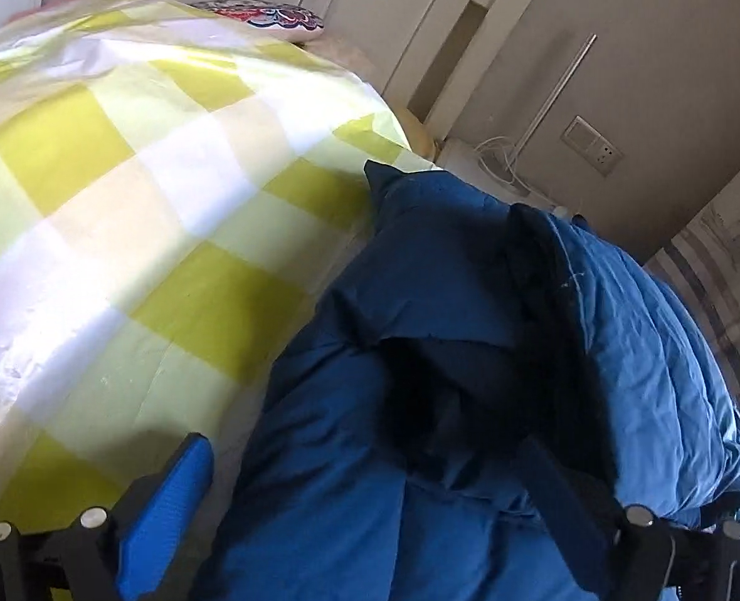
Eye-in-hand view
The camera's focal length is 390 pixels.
How far does the spot at (151,392) lie from the point of view of this shot?
A: 4.6 inches
B: 2.3 inches
A: 4.6 inches
Depth estimate for the spot at (538,445), please.
A: 6.4 inches
B: 3.8 inches
C: 17.8 inches
D: 10.7 inches
B: 3.8 inches
I'd like the distance from the camera to the spot at (574,133).
A: 33.8 inches
B: 344.4 inches
C: 158.8 inches
D: 73.3 inches
A: 33.8 inches
Find the depth of the spot at (120,126).
A: 12.3 inches
B: 5.8 inches
B: 5.8 inches
I'd like the distance from the camera to the spot at (582,573).
A: 2.4 inches
B: 13.0 inches
C: 7.4 inches
D: 4.3 inches
A: 2.4 inches
What's the distance from my viewpoint to the spot at (366,515)?
A: 7.4 inches
B: 4.0 inches
B: 4.0 inches
